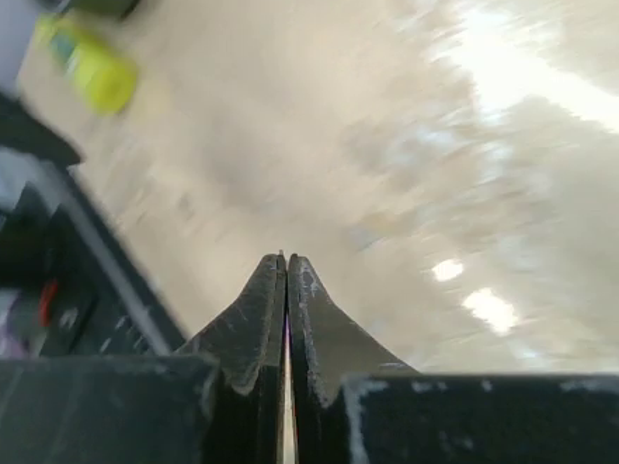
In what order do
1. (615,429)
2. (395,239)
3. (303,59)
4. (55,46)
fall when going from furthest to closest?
(55,46) → (303,59) → (395,239) → (615,429)

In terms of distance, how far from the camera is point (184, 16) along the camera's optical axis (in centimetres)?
43.6

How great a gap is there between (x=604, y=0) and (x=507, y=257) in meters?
0.118

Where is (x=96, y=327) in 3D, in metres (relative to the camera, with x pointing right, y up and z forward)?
(-0.183, -0.082, 0.473)

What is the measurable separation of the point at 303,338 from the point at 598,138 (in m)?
0.196

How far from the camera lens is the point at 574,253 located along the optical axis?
0.235m

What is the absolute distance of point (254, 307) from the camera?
103mm

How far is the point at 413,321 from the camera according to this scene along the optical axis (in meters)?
0.281

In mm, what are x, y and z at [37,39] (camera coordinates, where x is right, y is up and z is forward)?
(-327, 230, 637)

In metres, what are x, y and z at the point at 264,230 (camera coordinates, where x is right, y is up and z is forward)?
(-0.029, 0.001, 0.356)

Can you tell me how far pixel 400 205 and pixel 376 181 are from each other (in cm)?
2.0

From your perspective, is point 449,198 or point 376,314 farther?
point 376,314

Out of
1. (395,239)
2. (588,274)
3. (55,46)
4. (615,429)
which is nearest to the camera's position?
(615,429)

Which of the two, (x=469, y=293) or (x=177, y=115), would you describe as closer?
(x=469, y=293)

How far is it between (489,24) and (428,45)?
33mm

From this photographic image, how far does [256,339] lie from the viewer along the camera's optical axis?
0.289 ft

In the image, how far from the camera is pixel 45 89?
60.2 cm

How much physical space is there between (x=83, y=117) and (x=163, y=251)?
0.203m

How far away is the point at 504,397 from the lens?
3.3cm

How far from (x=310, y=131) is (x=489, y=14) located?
0.396 feet

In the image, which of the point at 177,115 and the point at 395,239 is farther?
the point at 177,115

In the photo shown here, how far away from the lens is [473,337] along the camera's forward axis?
10.27 inches

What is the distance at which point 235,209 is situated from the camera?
376 mm
